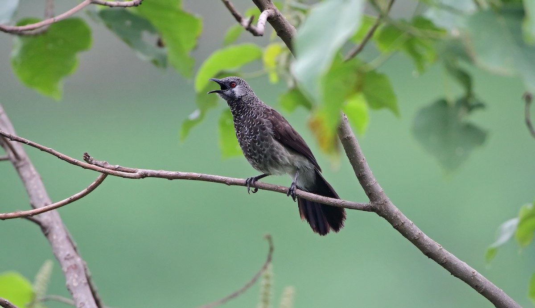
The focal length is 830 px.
the surface at (45, 70)-the surface at (480, 26) closer to camera ... the surface at (480, 26)
distance from camera to the bird located at (278, 153) ... 968 mm
the green leaf located at (50, 54) depth value ... 880 mm
camera-to-surface at (68, 46) distance ... 877 mm
d(the surface at (480, 26), the green leaf located at (50, 54)) ... 482 mm
the surface at (68, 46) / the bird located at (278, 153) distance ... 266 mm
the surface at (130, 23) depth ... 858 mm
straight-line distance the surface at (130, 23) to the surface at (45, 70) ... 110 mm
